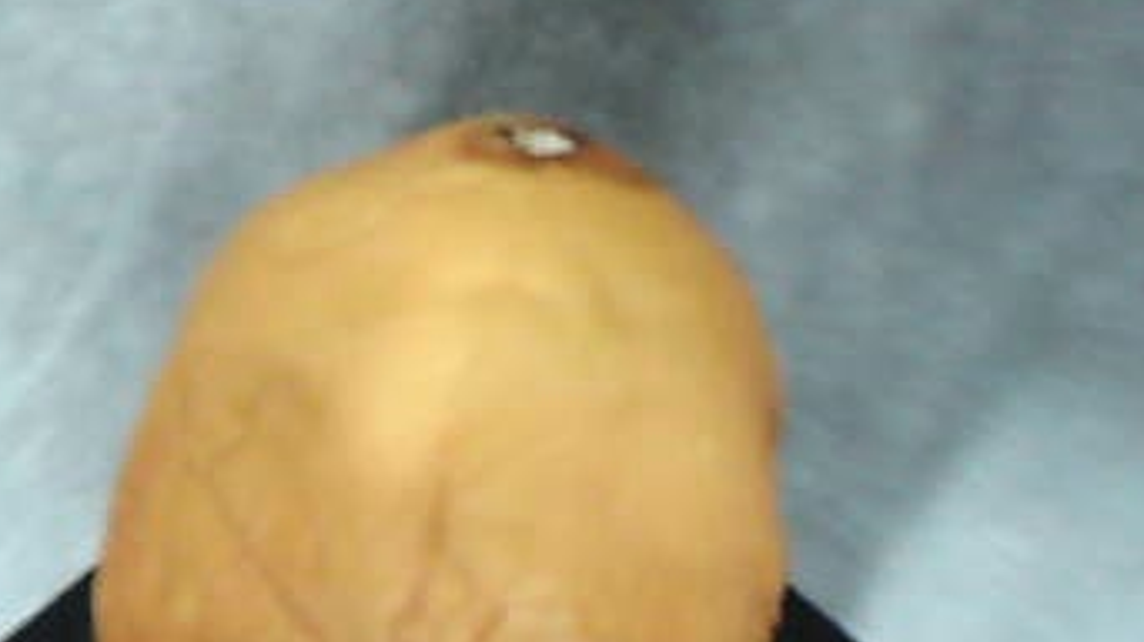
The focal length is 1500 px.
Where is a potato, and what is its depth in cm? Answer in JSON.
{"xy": [426, 586], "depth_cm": 8.2}
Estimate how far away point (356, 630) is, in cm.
8.2
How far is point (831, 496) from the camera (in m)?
0.151
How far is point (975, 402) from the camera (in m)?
0.144
